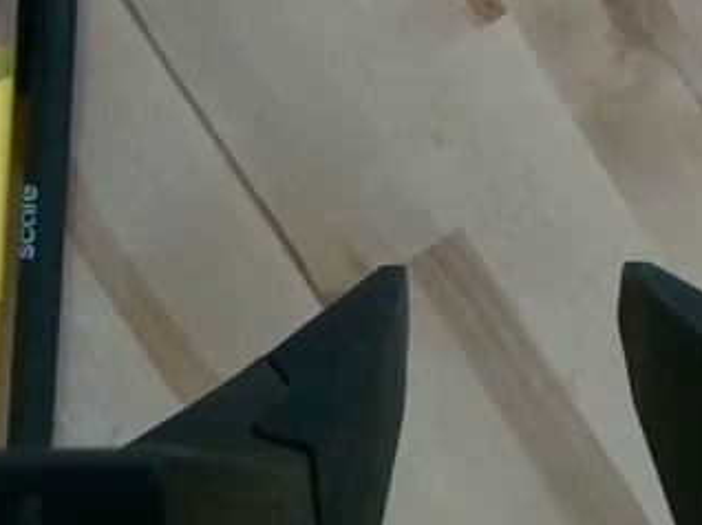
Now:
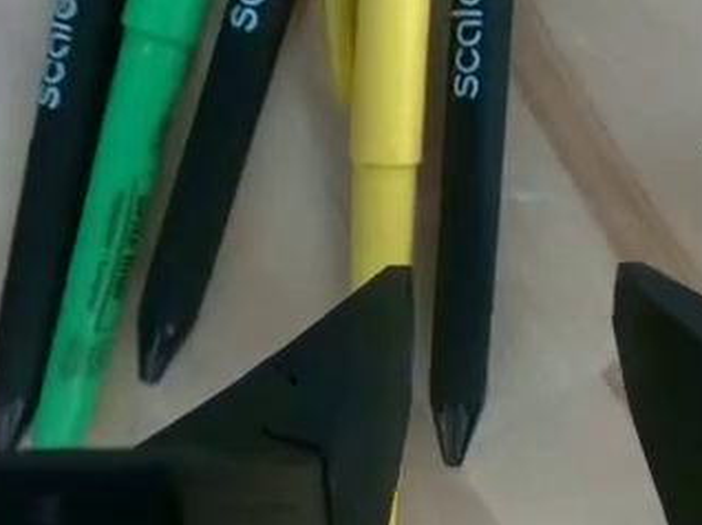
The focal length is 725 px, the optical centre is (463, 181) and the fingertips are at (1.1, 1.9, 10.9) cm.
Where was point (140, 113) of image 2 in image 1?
out of view
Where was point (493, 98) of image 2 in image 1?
[47, 258]
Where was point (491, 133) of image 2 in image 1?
[47, 280]
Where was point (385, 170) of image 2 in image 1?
out of view
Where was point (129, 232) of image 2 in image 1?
out of view
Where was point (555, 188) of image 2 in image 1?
[104, 313]
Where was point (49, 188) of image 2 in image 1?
out of view
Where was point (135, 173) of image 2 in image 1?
out of view
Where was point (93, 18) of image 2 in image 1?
out of view
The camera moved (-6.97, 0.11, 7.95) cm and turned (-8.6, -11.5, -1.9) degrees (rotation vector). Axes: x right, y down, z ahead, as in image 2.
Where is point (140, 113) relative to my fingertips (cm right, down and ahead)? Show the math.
Same point in image 1: out of view, so can't triangulate
Estimated depth ~ 11.4 cm
Right of the camera = (x - centre x) * depth / focal length = (140 - 463) * 11.4 / 725 = -5.1 cm
Down from the camera = (y - centre y) * depth / focal length = (113 - 181) * 11.4 / 725 = -1.1 cm
Offset = (right, down, depth) - fingertips = (-5.1, -1.1, 11.4) - (1.1, 1.9, 10.9) = (-6.2, -3.0, 0.5) cm
Is that point where the fingertips would close? no
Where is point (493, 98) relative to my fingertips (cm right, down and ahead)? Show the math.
Same point in image 1: (47, 258)
Lens distortion: small
Without the rotation = (47, 258) rotated by (8.6, 11.5, 1.9) degrees = (223, 136)
Shift in x = 223 - 493 = -270 px
Pixels from centre = 223 - 463 = -240 px
Depth = (focal length * move right - pixels from centre * move ahead) / shift = (725 * (-6.97) - (-240) * 7.95) / (-270) = (-5053.25 - (-1908)) / (-270) = -3145.25 / (-270) = 11.6 cm
Right of the camera = (x - centre x) * depth / focal length = (493 - 463) * 11.6 / 725 = 0.5 cm
Down from the camera = (y - centre y) * depth / focal length = (98 - 181) * 11.6 / 725 = -1.3 cm
Offset = (right, down, depth) - fingertips = (0.5, -1.3, 11.6) - (1.1, 1.9, 10.9) = (-0.6, -3.2, 0.7) cm
Is that point where the fingertips would close? no
